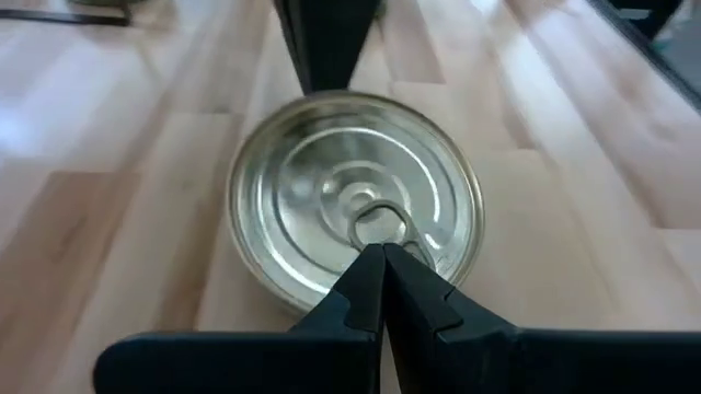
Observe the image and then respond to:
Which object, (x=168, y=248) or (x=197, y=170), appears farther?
(x=197, y=170)

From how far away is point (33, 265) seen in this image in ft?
0.42

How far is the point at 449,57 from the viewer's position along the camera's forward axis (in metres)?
0.22

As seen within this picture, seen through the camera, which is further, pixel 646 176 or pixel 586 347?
pixel 646 176

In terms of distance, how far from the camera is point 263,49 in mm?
216

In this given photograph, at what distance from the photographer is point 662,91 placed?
21.8cm

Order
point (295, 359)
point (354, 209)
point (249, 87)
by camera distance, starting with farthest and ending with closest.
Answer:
point (249, 87) → point (354, 209) → point (295, 359)

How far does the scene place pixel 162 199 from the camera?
0.15 meters

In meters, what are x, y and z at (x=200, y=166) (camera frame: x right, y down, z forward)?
(-0.069, -0.015, 0.160)

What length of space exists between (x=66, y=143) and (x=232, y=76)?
87mm

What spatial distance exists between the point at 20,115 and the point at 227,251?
13.3 cm

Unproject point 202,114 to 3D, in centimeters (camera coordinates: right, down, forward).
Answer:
(-7.6, -4.4, 18.0)

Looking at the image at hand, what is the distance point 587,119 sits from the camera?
197 mm

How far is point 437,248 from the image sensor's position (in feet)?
0.37

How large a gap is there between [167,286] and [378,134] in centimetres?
9.3

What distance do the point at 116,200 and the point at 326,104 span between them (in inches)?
3.95

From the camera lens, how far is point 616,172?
0.17 meters

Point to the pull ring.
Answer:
(377,223)
